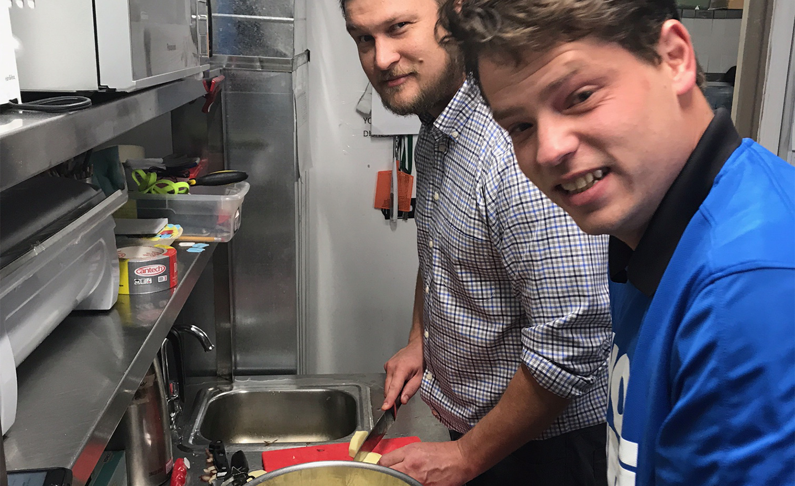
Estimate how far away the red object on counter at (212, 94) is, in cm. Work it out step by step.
Edge pixels: (220, 74), (205, 113)
True span across the line of sight ≈ 11.2 cm
Span in pixels = √((220 − 205)² + (113 − 74)²) = 42 px
Focal length ≈ 640 px
Distance = focal length × true span / span in pixels = 640 × 11.2 / 42 = 170.7 cm
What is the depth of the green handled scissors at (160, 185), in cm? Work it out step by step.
Edge pixels: (131, 176), (189, 188)
True span across the line of sight ≈ 14.6 cm
Span in pixels = √((189 − 131)² + (188 − 176)²) = 59 px
Distance = focal length × true span / span in pixels = 640 × 14.6 / 59 = 158.4 cm
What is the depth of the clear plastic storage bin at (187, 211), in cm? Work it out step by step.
Edge pixels: (128, 201), (248, 190)
True span across the line of sight ≈ 29.5 cm
Span in pixels = √((248 − 128)² + (201 − 190)²) = 121 px
Distance = focal length × true span / span in pixels = 640 × 29.5 / 121 = 156.0 cm
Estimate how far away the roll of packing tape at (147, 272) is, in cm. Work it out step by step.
Edge pixels: (119, 269), (177, 269)
True span across the line of sight ≈ 10.6 cm
Span in pixels = 177 − 119 = 58 px
Distance = focal length × true span / span in pixels = 640 × 10.6 / 58 = 117.0 cm
